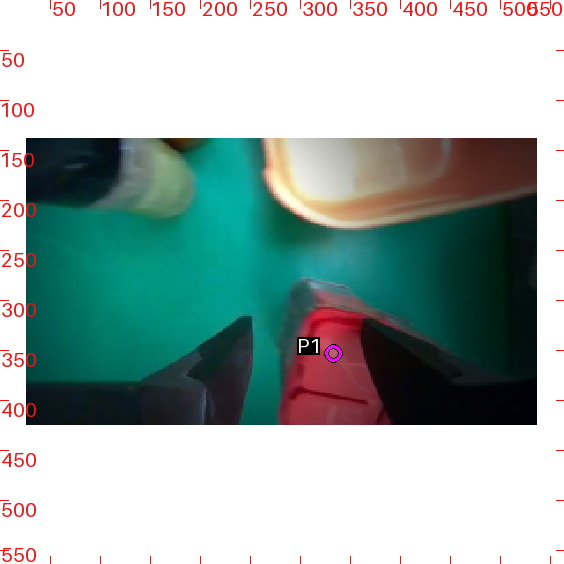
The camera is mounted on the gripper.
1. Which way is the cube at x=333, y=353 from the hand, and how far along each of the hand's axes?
1.0cm right; 1.1cm down; 0.3cm back
